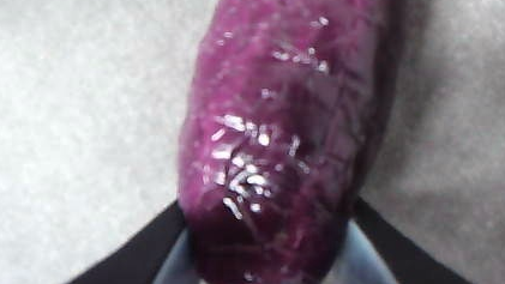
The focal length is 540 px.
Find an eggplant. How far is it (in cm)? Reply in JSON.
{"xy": [298, 61], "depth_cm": 10.2}
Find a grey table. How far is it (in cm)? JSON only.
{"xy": [23, 25], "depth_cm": 15.0}
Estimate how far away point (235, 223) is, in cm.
9.9
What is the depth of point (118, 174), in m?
0.14
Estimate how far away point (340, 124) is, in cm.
10.3
